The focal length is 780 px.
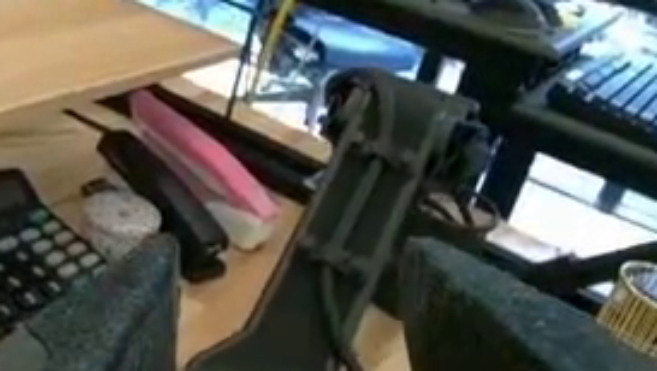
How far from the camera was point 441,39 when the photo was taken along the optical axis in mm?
1131

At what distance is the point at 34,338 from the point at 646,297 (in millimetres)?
624

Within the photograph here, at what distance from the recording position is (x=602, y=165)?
3.485ft

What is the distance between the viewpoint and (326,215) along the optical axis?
358 millimetres

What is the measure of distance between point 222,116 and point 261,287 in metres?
0.306

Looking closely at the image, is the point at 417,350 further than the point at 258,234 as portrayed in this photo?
No

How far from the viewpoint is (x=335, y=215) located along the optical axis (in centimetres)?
36.0

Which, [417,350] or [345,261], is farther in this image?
[345,261]

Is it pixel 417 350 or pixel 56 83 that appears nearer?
pixel 417 350

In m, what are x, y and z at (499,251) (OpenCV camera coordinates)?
(0.160, 0.062, 0.793)

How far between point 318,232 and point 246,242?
33.3cm

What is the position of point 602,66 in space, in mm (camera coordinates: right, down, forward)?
(417, -187, 1277)

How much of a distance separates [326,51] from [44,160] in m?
2.348

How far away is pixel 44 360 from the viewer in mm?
68

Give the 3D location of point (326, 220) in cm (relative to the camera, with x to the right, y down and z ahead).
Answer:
(-0.2, 1.5, 35.8)

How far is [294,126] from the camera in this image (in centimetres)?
96.2

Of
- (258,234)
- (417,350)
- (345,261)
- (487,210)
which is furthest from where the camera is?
(487,210)

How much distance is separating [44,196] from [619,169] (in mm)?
728

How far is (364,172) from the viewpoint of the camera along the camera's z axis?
14.86 inches

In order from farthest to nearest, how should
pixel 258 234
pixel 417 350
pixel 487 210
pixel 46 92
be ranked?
pixel 487 210 > pixel 258 234 > pixel 46 92 > pixel 417 350

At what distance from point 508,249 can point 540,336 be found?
0.740 m

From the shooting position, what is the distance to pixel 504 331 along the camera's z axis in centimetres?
8.0

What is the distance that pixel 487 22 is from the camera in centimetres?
113.6
